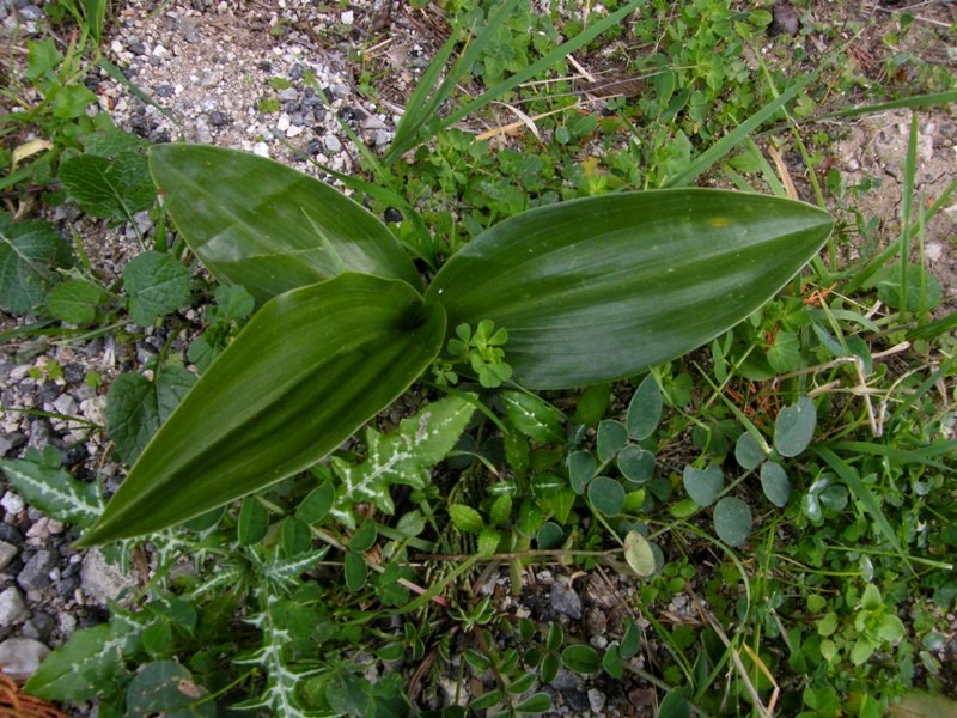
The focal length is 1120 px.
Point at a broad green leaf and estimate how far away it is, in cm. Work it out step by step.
Location: (627, 279)
Edges: (447, 311), (828, 232)
Size in pixels = sqrt((828 - 447)**2 + (311 - 232)**2) = 389 px
Physical size ~ 15.7 cm
Depth = focal length * physical size / size in pixels = 1120 * 15.7 / 389 = 45.2 cm
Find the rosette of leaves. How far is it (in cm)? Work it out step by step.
Location: (398, 330)
Edges: (81, 540), (829, 223)
Size in pixels = sqrt((829 - 81)**2 + (540 - 223)**2) = 812 px
Physical size ~ 32.5 cm
Depth = focal length * physical size / size in pixels = 1120 * 32.5 / 812 = 44.8 cm
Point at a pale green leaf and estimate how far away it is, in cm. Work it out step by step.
Location: (284, 400)
Edges: (83, 540), (438, 306)
Size in pixels = sqrt((438 - 83)**2 + (540 - 306)**2) = 425 px
Physical size ~ 15.7 cm
Depth = focal length * physical size / size in pixels = 1120 * 15.7 / 425 = 41.4 cm
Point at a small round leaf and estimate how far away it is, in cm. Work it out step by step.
Location: (794, 427)
Edges: (782, 455), (809, 397)
Size in pixels = sqrt((809 - 782)**2 + (455 - 397)**2) = 64 px
Physical size ~ 2.8 cm
Depth = focal length * physical size / size in pixels = 1120 * 2.8 / 64 = 49.0 cm
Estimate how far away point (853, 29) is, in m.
0.59
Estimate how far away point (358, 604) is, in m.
0.47
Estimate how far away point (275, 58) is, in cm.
54.6
